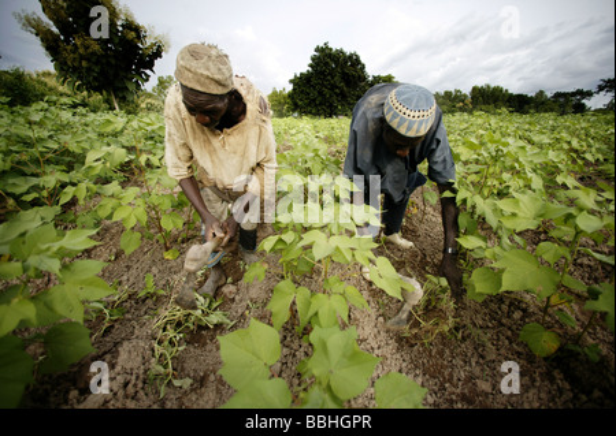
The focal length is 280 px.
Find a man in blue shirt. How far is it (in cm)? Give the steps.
Position in the image: (399, 157)
Edge pixels: (379, 86), (456, 297)
Size in the image = √((456 - 379)² + (297 - 86)²) = 225 px
Actual size ≈ 94.8 cm
Distance from the camera = focal length · actual size / size in the image = 280 · 94.8 / 225 = 118.0 cm
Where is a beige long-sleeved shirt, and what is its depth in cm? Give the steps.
Position in the image: (221, 145)
Edge pixels: (166, 135), (275, 153)
Size in the image = √((275 - 166)² + (153 - 135)²) = 110 px
Actual size ≈ 48.6 cm
Distance from the camera = focal length · actual size / size in the image = 280 · 48.6 / 110 = 123.7 cm
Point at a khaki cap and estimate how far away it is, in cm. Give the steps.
Position in the image: (204, 69)
Edge pixels: (178, 55), (232, 84)
Size in the image = √((232 - 178)² + (84 - 55)²) = 61 px
Actual size ≈ 20.4 cm
Distance from the camera = focal length · actual size / size in the image = 280 · 20.4 / 61 = 93.6 cm
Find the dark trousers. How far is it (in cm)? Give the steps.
Position in the image: (399, 207)
Edge pixels: (383, 231), (419, 172)
Size in the image = √((419 - 383)² + (231 - 172)²) = 69 px
Actual size ≈ 37.9 cm
Distance from the camera = focal length · actual size / size in the image = 280 · 37.9 / 69 = 153.8 cm
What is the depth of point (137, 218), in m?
1.172
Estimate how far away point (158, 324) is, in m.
1.104
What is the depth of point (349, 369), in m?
0.625
